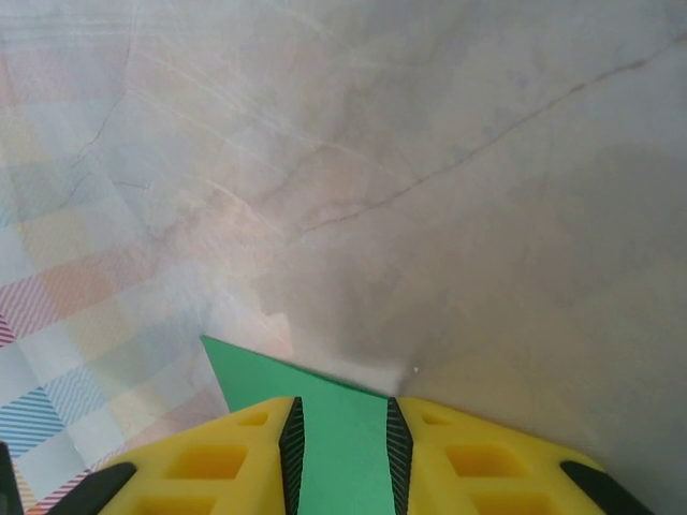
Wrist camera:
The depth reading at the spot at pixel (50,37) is 5.3 inches.
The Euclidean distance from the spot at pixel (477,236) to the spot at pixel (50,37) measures 5.9 inches.
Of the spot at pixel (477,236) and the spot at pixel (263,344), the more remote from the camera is the spot at pixel (263,344).
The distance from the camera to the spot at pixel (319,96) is 2.9 inches.
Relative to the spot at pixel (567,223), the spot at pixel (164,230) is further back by 3.2 inches.
